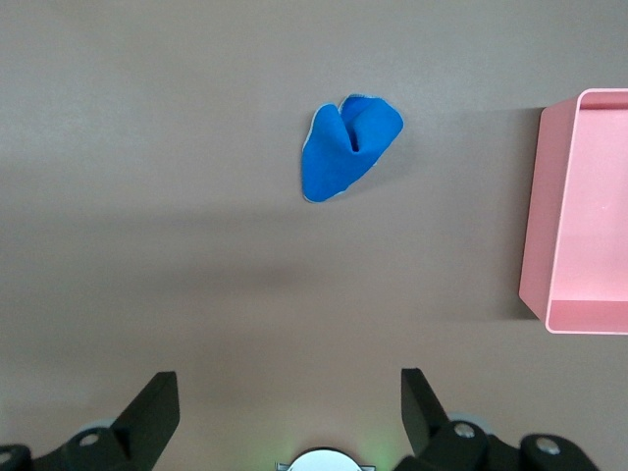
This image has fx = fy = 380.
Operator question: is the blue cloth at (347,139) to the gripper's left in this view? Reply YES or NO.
NO.
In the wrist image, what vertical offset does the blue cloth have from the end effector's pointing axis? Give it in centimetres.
Up by 14.7 cm.
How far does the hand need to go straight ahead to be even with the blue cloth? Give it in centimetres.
34.9 cm.
